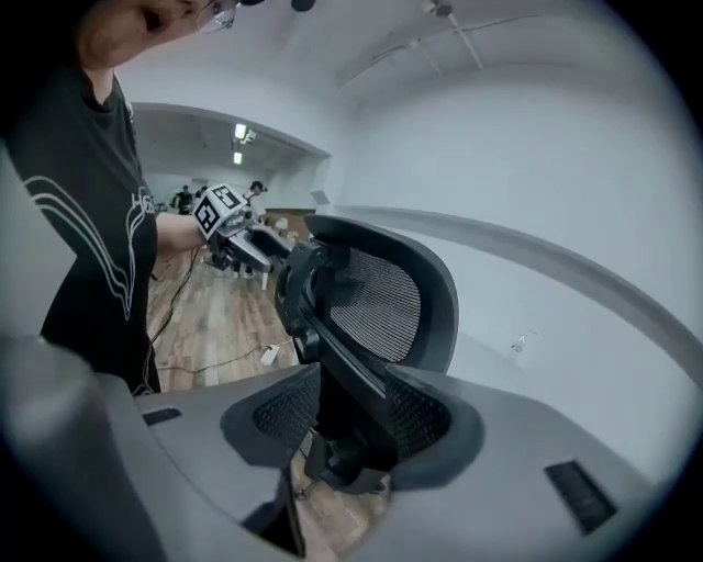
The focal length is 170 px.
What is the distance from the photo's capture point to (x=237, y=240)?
0.826 feet

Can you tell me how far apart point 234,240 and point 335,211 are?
2067 mm

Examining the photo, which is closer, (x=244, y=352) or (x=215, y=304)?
(x=244, y=352)

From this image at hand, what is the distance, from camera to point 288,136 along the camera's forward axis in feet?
4.93

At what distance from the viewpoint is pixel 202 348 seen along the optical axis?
3.444 feet

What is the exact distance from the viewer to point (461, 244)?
1047 millimetres

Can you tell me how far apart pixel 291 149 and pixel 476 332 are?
4620 mm

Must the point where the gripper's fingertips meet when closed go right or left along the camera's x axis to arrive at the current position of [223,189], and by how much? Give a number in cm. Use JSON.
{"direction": "left", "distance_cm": 22.6}

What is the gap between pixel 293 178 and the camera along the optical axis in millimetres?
3359

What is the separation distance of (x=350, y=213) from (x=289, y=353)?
1.71m

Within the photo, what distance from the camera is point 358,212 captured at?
1.86 meters

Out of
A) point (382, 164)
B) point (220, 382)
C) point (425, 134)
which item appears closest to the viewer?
point (220, 382)

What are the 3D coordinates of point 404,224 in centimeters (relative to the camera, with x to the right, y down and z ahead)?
(48.0, -51.9, 141.7)

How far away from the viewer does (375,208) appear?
1563 mm

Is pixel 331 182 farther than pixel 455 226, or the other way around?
pixel 331 182

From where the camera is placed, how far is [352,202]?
1785 millimetres

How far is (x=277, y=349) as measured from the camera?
1.39 metres

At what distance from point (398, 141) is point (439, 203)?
2.762 ft

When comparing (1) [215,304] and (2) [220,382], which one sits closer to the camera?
(2) [220,382]

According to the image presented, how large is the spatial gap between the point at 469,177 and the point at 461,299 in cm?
84.7

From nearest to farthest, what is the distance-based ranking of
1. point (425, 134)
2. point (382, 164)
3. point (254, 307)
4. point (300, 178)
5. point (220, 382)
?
point (220, 382), point (425, 134), point (382, 164), point (254, 307), point (300, 178)

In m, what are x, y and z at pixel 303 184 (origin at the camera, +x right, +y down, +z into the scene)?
(-0.942, -1.907, 2.924)

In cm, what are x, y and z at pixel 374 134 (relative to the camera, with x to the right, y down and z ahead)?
(25.3, -167.2, 150.5)

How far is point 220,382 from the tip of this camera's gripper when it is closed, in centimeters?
135.3

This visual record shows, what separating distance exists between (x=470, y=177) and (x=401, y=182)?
0.58 meters

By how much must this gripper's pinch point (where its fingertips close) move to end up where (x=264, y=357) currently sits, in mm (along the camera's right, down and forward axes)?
(-732, 587, 1131)

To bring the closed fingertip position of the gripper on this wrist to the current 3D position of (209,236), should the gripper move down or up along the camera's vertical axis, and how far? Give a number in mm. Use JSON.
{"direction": "up", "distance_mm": 131}
